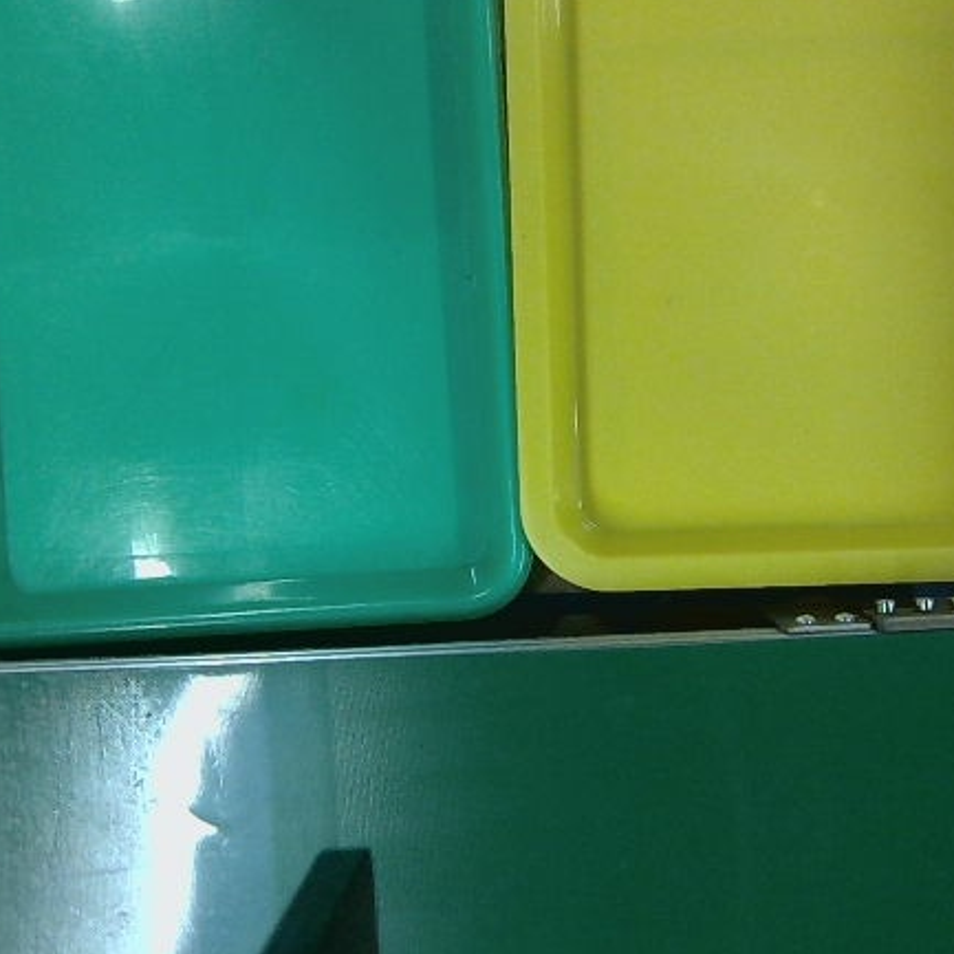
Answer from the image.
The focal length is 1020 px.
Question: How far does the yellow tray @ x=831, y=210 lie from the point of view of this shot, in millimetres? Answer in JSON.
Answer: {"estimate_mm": 448}

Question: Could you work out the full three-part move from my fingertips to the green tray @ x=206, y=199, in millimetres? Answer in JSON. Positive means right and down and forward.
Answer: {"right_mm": -187, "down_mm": -155, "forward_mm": 305}

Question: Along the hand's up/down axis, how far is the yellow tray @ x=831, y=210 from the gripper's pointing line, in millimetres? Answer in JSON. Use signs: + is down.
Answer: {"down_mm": -151}

